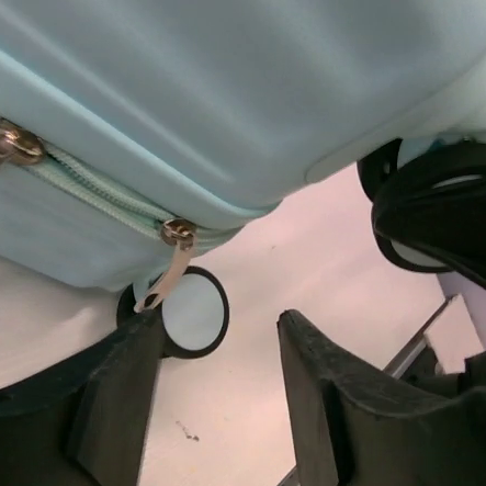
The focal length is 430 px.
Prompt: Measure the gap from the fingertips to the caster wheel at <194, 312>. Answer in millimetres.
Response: 111

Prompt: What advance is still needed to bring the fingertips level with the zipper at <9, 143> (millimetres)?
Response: 32

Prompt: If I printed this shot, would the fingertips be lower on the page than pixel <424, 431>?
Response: Nope

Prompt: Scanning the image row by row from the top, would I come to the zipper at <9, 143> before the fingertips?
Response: Yep

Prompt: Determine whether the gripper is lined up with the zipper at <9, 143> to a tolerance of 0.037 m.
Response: Nope

